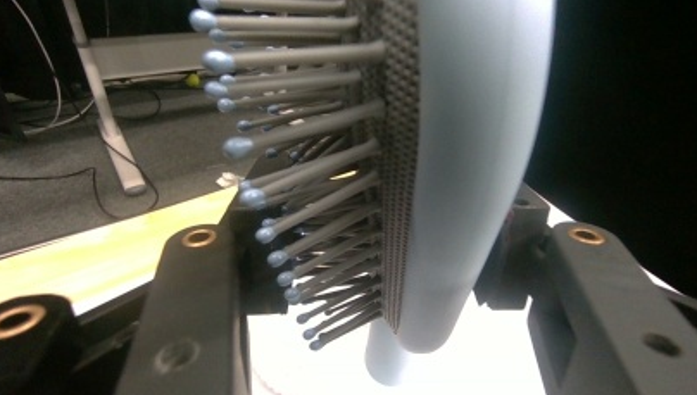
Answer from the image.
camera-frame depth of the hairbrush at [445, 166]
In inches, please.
2.2 in
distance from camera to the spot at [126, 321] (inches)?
2.8 in
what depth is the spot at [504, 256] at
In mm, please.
85 mm
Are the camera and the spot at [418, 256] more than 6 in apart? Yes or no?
no
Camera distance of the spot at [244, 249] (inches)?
3.3 in
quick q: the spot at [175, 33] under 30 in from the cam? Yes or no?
no
